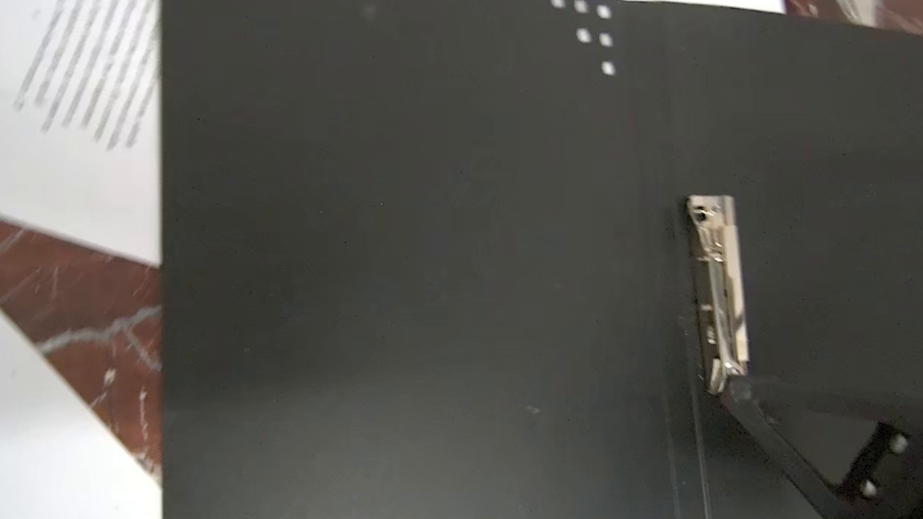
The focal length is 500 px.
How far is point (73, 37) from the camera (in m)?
0.191
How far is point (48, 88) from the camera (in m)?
0.186
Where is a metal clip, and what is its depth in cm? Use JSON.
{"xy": [709, 211], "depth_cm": 26.9}
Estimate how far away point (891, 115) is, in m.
0.340
